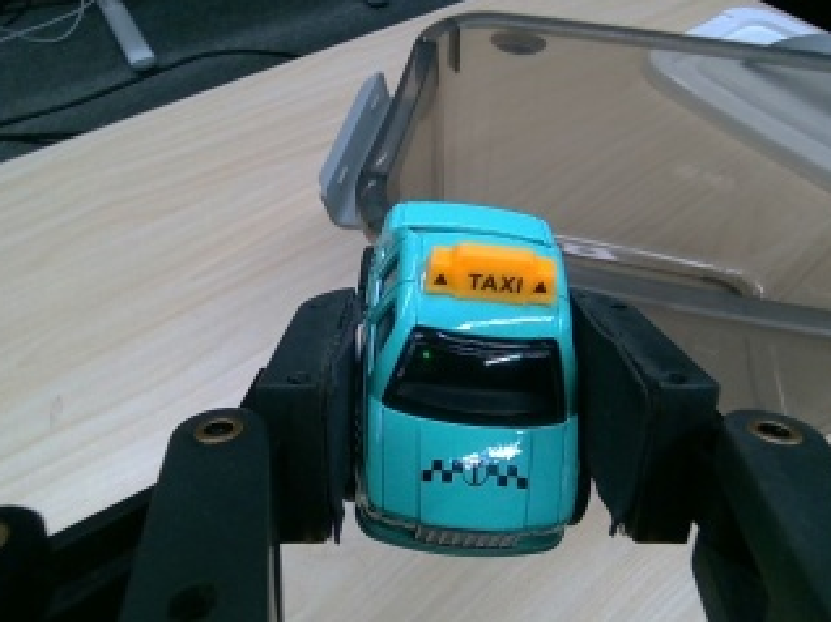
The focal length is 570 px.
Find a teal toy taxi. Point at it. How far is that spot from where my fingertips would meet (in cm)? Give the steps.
Where the fingertips would meet: pixel (466, 340), depth ≈ 11.2 cm
Teal toy taxi: pixel (463, 380), depth ≈ 8.9 cm
Forward = object depth - fingertip depth = 8.9 - 11.2 = -2.3 cm
Right of the fingertips ≈ -0.3 cm
Down from the fingertips ≈ 0.5 cm
Total distance = √(forward² + right² + down²) = √((-2.3)² + (-0.3)² + 0.5²) = 2.4 cm
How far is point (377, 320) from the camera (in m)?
0.095
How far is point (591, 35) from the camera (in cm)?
26.6
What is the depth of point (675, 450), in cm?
7.4
